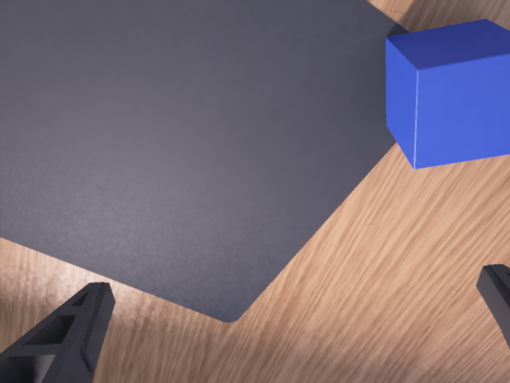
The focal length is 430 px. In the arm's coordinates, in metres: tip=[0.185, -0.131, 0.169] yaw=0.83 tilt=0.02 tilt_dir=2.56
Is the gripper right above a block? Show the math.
Block: at (449, 92)
Spot straight below the gripper: (269, 83)
Offset right in the picture ≈ 0.083 m
Offset up in the picture ≈ 0.012 m (measured parallel to the ground, though from here the point appears below the landing spot)
Picture right, in the arm's axes = (cos(yaw), sin(yaw)) = (cos(0.83), sin(0.83)) = (0.675, 0.738)
Picture up, in the arm's axes = (-sin(yaw), cos(yaw)) = (-0.738, 0.675)
Move = offset right × picture right + offset up × picture up = 0.083 × (0.675, 0.738) + 0.012 × (-0.738, 0.675) = (0.047, 0.069) m
Goal = tip + move = (0.185, -0.131) + (0.047, 0.069) = (0.232, -0.062) m
Distance to move = √(0.047² + 0.069²) = 0.083 m
Lined up (within 0.02 m)? 0.083 ≥ 0.02, so no
